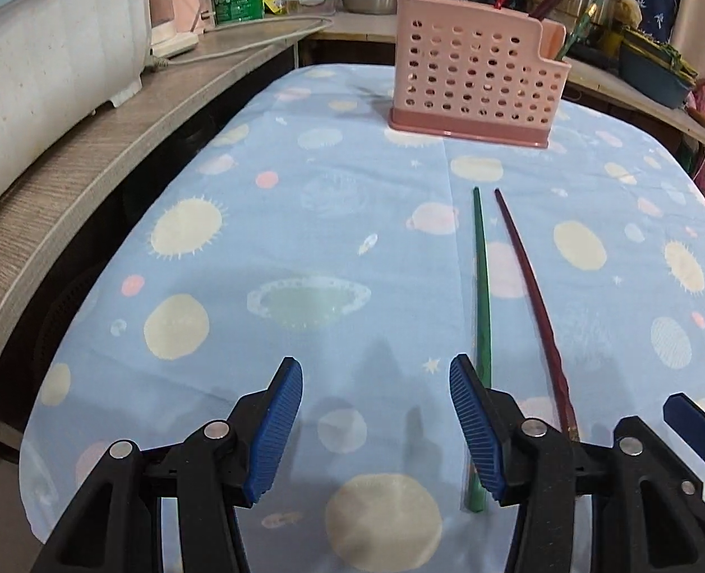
1. Distance of the green stick at [480, 300] from the lens? Tell me briefly.
Close to 202 mm.
2. Distance of pixel [462, 425] from the lens? Tell me briefly.
Close to 101 mm.
3. Distance of pixel [657, 251] from the lens? Tell me briefly.
Close to 226 mm.
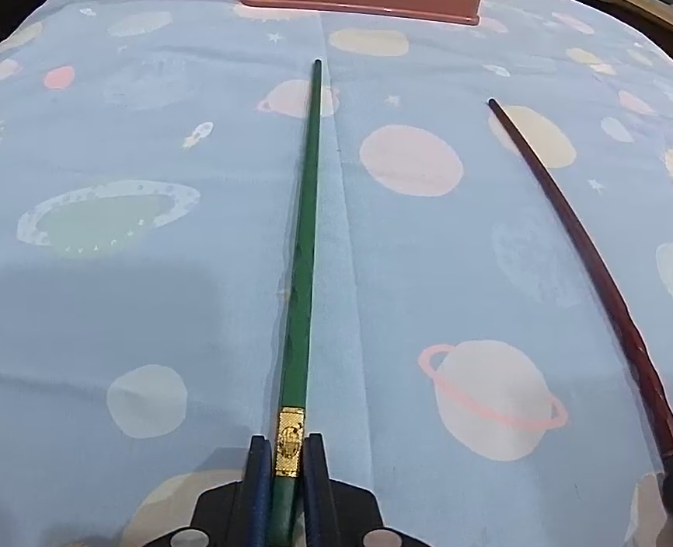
4. Distance of the red chopstick at [587, 254] from the lens? Tell me briefly.
Close to 186 mm.
5. Distance of the green chopstick at [303, 225] from the lens? Tell me briefly.
Close to 173 mm.
6. Distance of pixel [132, 393] from the lens? Tell me briefly.
Close to 128 mm.
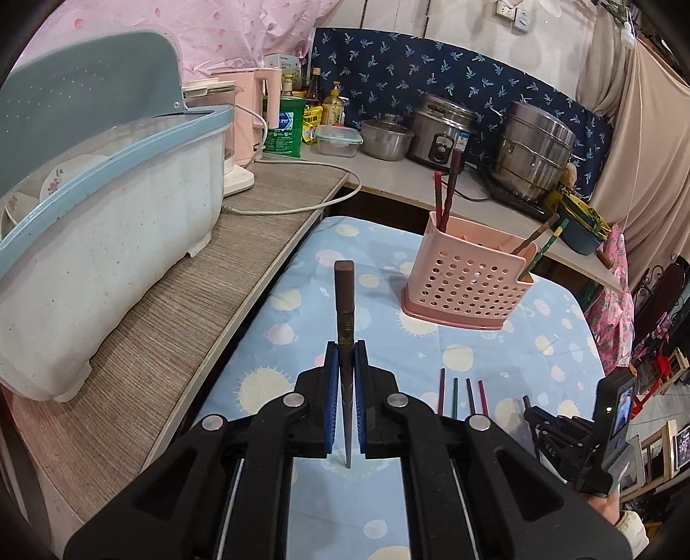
7. Distance of pixel [417, 90] from the lens? Tell me briefly.
Close to 878 mm.
8. Distance of the rice cooker at [444, 129] from the lens? Tell me briefly.
Close to 732 mm.
9. Distance of the pink perforated utensil holder at [468, 280] from the lens? Tell me briefly.
Close to 327 mm.
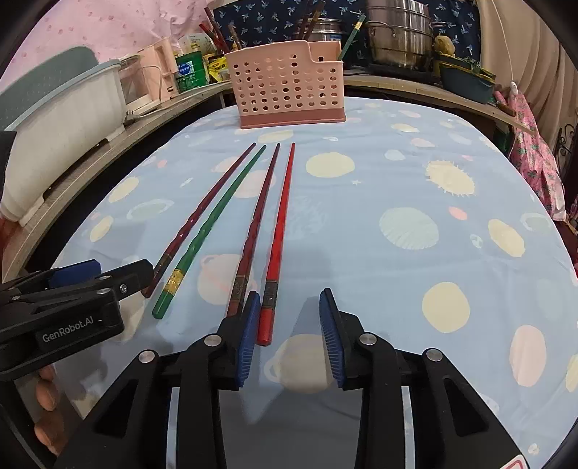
10. Distance of pixel [378, 241] from the lens? Tell me briefly.
Close to 150 mm.
11. Distance of the bright red chopstick at [270, 311] from the lens? Tell me briefly.
Close to 123 mm.
12. Distance of pixel [436, 159] from the lens? Tell me briefly.
Close to 219 mm.
